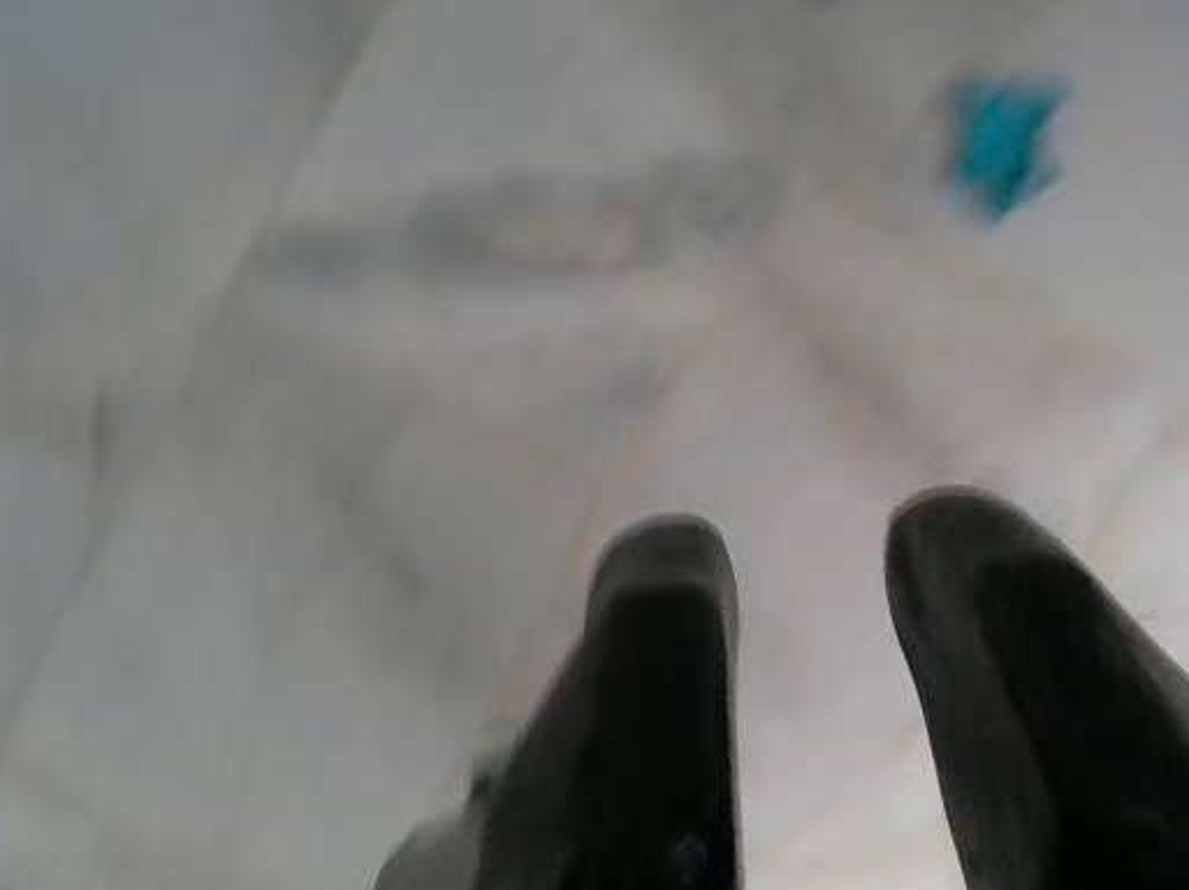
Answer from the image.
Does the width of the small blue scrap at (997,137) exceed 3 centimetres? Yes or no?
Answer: yes
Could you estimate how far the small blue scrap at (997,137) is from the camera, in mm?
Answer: 607
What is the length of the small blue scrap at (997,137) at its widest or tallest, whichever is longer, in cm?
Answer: 9.4
